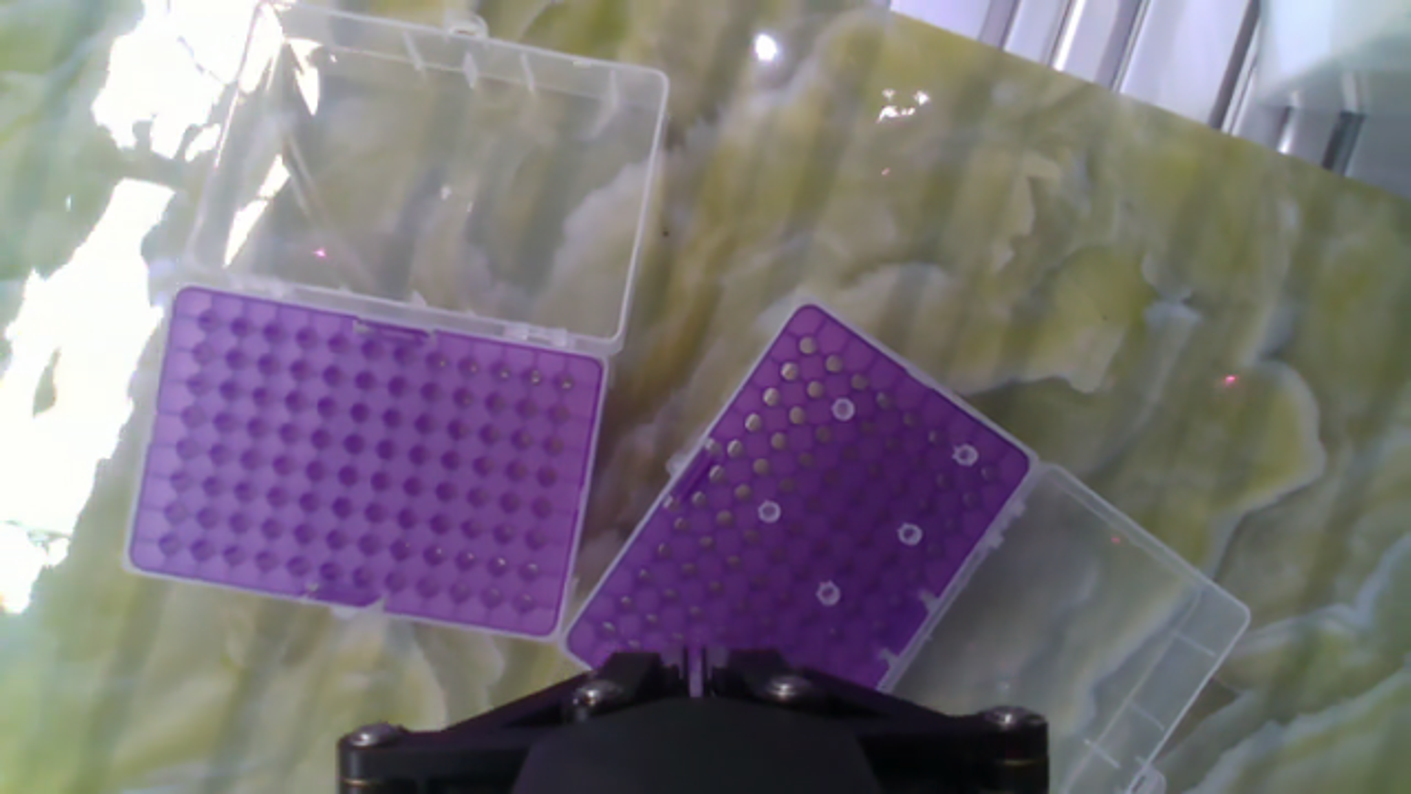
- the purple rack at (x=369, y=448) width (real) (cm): 7.8
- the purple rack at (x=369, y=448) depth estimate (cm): 27.6
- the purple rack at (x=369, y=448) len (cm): 11.8
